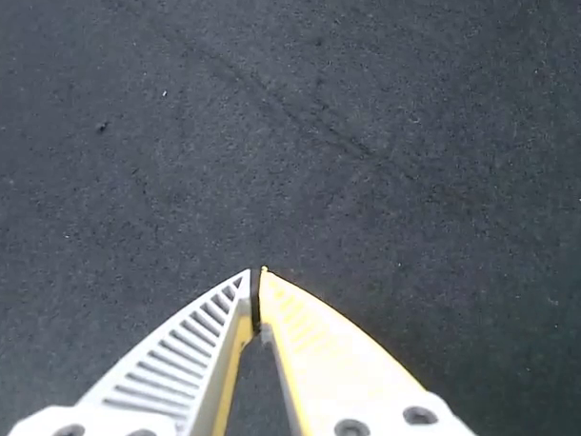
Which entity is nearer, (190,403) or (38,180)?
(190,403)

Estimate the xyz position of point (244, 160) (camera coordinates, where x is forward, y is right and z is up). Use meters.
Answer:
(0.212, -0.023, 0.028)

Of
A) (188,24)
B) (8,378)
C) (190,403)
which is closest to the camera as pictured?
(190,403)

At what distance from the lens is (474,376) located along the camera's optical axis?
0.592ft

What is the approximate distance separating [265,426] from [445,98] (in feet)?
0.595

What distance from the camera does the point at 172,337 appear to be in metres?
0.099

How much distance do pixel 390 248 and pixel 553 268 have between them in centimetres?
7.3

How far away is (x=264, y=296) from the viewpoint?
0.393ft

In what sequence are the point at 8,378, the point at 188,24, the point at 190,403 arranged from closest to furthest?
the point at 190,403, the point at 8,378, the point at 188,24

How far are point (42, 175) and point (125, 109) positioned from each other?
0.051m

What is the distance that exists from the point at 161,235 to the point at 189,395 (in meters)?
0.124

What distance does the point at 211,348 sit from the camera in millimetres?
95

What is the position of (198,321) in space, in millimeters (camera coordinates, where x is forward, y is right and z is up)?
(108, -23, -26)

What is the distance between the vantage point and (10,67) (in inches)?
8.93

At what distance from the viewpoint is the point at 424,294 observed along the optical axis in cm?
19.2

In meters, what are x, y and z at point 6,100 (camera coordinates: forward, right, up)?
(0.219, -0.146, 0.060)

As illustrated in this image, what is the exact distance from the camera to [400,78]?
23.4 centimetres

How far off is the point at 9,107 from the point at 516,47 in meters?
0.274

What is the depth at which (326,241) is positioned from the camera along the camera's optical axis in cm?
19.9

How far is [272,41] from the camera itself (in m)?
0.239

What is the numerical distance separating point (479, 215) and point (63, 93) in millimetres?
216

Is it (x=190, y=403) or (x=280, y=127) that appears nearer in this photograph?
(x=190, y=403)
